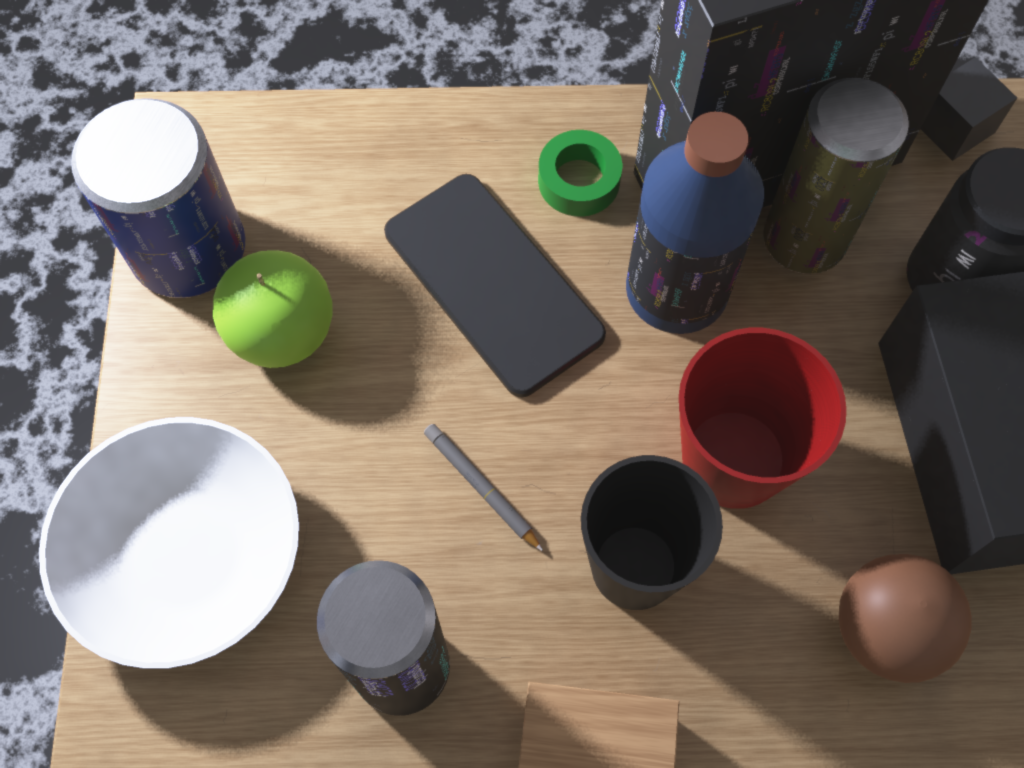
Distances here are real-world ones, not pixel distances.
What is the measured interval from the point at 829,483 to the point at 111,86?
5.115 feet

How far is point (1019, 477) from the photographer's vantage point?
616mm

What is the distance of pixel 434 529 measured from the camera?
686mm

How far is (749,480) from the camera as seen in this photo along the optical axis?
1.983 ft

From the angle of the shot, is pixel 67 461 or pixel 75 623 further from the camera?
pixel 67 461

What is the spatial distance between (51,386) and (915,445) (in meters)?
1.35

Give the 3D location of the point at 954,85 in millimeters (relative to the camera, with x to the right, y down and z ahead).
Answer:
(279, -188, 756)

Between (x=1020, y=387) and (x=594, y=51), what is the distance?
1411 millimetres

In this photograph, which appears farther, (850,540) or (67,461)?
(67,461)

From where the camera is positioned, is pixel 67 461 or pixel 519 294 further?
pixel 67 461

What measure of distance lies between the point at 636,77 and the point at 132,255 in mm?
1351

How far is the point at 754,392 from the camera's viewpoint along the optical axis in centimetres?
68.6

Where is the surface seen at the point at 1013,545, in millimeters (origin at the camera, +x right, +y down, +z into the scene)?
(261, 84, 624)

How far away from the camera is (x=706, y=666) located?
2.152 ft

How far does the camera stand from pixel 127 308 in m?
0.74

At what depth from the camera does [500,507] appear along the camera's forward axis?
26.86 inches

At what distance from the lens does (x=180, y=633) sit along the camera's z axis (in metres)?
0.65

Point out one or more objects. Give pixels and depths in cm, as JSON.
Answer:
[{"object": "cup", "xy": [758, 414], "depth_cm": 70.2}]
